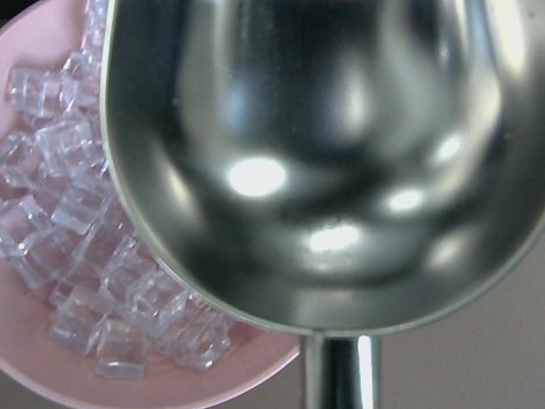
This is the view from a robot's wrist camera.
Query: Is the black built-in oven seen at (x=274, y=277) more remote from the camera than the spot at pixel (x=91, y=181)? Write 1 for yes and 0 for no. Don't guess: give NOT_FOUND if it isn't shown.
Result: NOT_FOUND
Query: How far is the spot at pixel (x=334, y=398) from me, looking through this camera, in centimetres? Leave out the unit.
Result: 10.0
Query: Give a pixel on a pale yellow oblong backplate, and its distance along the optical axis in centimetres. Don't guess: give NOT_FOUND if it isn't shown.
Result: NOT_FOUND
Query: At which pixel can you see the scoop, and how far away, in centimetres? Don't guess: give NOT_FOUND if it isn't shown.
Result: (x=333, y=137), 12.4 cm
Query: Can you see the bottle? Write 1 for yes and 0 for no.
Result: 0
